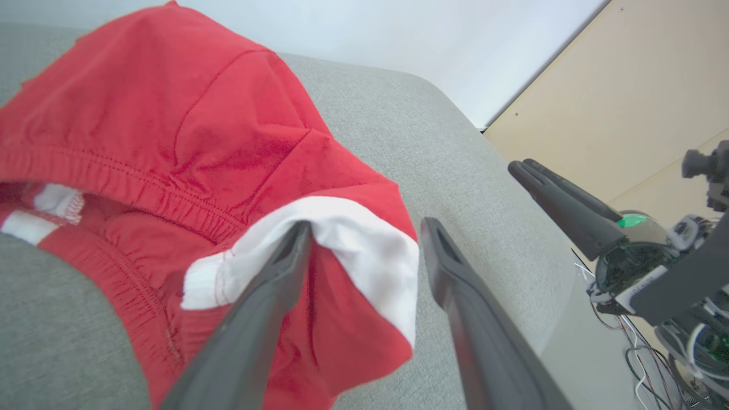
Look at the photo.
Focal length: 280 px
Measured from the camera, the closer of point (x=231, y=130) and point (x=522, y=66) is point (x=231, y=130).
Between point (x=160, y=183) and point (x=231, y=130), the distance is 0.046 m.
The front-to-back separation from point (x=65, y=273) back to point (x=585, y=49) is 0.876 m.
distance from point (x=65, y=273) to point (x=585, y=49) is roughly 1.437 m
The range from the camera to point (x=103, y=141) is 0.128 m.
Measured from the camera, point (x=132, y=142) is 0.133 m away.
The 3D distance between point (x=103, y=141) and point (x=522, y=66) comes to 1.263 m.
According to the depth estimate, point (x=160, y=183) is 0.140 m from the camera.
